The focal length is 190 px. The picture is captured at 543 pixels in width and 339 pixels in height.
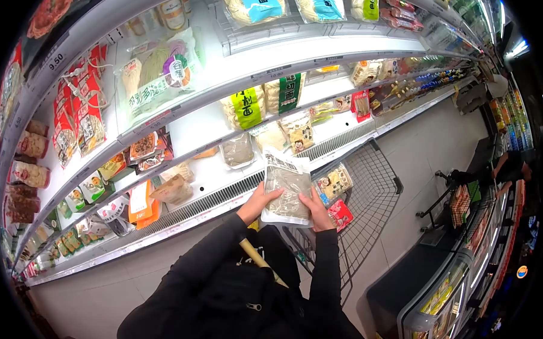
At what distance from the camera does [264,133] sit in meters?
0.928

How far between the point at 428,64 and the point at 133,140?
1.569m

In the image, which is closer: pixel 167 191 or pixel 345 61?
pixel 345 61

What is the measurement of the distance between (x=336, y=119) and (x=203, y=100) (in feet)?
3.158

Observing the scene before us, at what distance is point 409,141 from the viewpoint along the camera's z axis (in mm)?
1318

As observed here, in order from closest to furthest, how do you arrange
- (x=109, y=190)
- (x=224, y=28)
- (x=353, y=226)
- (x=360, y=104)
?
1. (x=224, y=28)
2. (x=109, y=190)
3. (x=353, y=226)
4. (x=360, y=104)

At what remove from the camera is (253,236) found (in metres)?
0.848

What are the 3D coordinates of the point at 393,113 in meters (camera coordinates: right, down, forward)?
(0.954, -0.436, 1.163)

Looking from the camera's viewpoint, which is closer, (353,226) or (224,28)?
(224,28)

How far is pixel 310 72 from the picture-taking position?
0.650 metres

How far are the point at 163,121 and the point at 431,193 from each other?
2.599 m

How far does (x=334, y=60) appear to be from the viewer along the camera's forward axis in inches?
16.09

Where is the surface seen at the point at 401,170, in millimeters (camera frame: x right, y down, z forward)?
(1174, 12, 1364)

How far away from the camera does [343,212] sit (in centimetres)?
103.0

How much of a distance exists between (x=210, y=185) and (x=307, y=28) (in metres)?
0.850

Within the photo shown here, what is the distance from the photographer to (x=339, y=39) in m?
0.407

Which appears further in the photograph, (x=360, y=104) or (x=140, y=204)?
(x=360, y=104)

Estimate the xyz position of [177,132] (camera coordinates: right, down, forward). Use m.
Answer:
(-0.342, -0.136, 0.598)

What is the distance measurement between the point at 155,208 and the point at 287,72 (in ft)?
2.695

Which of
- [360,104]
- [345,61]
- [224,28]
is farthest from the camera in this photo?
[360,104]

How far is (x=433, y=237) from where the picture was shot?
1317 mm

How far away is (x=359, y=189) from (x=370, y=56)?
83.3 centimetres

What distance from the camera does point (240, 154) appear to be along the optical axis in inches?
37.39
